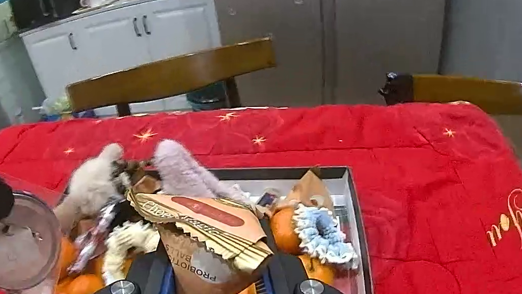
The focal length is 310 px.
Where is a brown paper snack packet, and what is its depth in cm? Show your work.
Pixel: (213, 240)
Opposite edges: (167, 253), (257, 218)
Apparent size = √((257 − 167)² + (253 − 218)²) = 97 px
Actual size ≈ 3.0 cm
Distance from the camera = focal length × actual size / apparent size = 310 × 3.0 / 97 = 9.6 cm
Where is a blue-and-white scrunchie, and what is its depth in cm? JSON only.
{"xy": [318, 231], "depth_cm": 24.3}
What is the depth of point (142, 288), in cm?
8.1
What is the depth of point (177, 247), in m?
0.09
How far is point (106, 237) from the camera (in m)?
0.25
